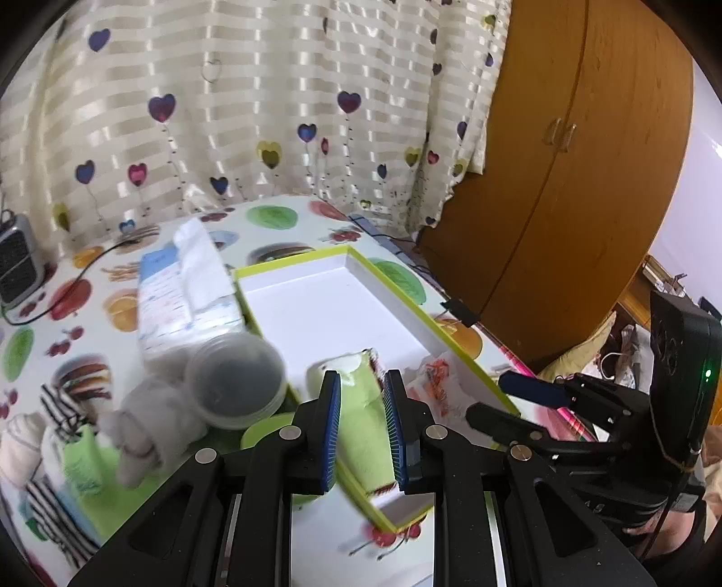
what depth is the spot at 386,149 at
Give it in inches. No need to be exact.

29 inches

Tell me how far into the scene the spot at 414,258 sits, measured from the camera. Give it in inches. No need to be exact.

32 inches

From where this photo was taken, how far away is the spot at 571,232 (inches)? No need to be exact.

26 inches

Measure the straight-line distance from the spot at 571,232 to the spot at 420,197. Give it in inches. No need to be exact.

21 inches

